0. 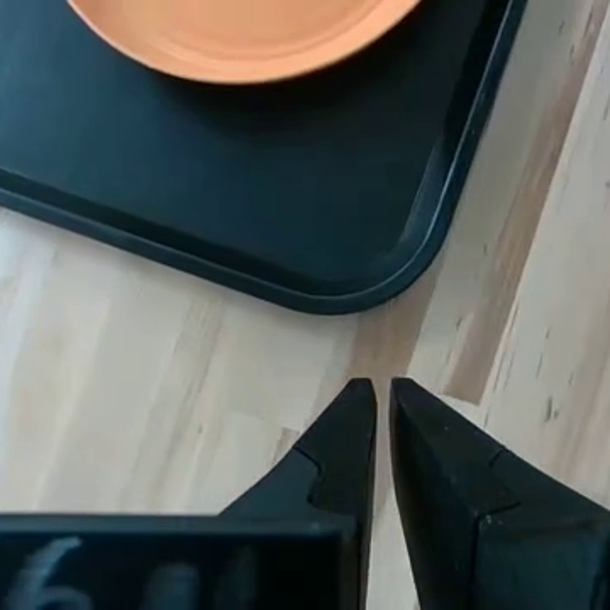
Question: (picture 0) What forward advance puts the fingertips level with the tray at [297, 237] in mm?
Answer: 218

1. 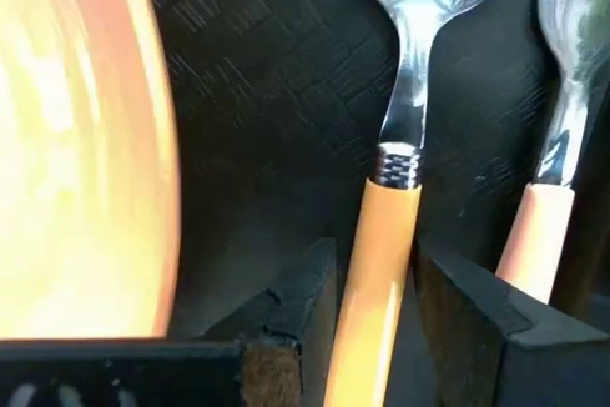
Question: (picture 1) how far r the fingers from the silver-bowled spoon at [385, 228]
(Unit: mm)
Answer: 15

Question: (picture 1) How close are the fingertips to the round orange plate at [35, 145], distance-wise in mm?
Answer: 91

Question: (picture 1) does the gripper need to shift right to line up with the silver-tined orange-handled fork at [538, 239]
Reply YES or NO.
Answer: YES

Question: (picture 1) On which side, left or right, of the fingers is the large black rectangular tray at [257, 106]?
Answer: left

